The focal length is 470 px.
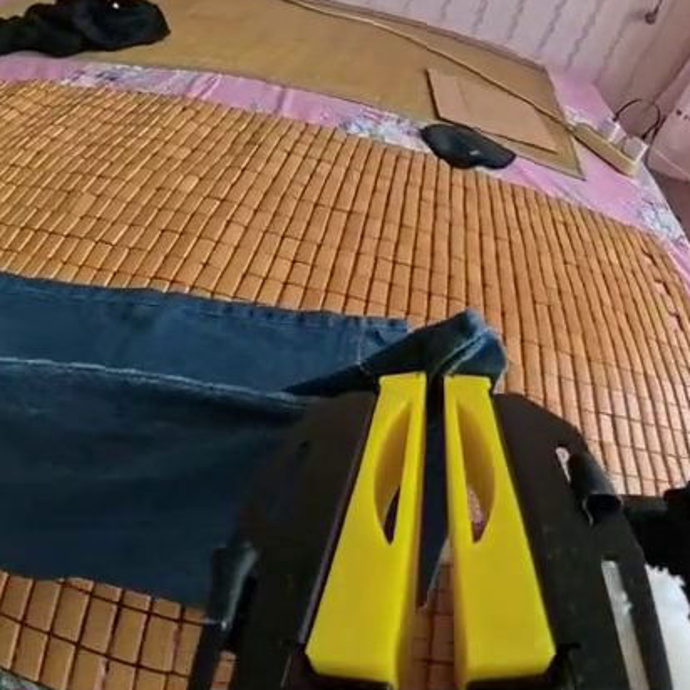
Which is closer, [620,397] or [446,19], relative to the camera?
[620,397]

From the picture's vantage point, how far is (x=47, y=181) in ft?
2.054

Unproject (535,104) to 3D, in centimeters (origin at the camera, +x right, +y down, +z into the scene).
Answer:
(51.1, -69.4, 116.5)

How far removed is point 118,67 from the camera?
899 mm

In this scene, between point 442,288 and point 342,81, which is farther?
point 342,81

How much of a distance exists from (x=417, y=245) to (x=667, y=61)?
5.650 feet

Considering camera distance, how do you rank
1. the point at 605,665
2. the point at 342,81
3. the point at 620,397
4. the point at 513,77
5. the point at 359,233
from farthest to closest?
the point at 513,77, the point at 342,81, the point at 359,233, the point at 620,397, the point at 605,665

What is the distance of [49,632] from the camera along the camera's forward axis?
11.64 inches

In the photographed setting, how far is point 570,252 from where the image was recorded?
0.717m

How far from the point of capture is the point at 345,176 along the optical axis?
735 millimetres

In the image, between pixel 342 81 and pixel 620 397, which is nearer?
pixel 620 397

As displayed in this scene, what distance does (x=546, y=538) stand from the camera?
68 millimetres

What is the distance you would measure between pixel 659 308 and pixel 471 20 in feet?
4.698

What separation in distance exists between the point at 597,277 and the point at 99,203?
0.762 metres

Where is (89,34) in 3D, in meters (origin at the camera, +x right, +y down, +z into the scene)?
(-0.633, -0.727, 0.913)

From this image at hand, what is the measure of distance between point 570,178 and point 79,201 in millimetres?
923

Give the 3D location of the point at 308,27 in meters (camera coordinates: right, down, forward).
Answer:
(-0.142, -0.936, 1.235)

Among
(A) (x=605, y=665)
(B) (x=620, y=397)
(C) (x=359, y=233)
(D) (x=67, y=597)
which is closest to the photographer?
(A) (x=605, y=665)

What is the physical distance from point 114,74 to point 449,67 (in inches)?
34.90

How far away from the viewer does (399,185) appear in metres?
0.744

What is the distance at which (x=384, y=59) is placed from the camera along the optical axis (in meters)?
1.150

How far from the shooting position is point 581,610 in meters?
0.056

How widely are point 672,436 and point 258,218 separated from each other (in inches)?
24.71
